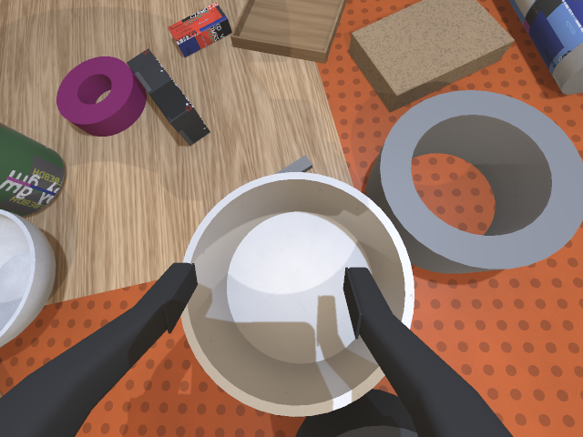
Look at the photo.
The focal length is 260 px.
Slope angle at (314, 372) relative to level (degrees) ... 85
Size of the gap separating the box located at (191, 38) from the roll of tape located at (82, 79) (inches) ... 1.9
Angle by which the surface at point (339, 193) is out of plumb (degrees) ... 6
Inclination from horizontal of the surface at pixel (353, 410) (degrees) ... 90
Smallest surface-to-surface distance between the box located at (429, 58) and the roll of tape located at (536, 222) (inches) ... 1.1
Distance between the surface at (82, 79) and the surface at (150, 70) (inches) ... 3.1
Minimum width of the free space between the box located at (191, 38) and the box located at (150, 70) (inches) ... 1.1
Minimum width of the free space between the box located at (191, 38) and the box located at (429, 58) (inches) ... 4.6
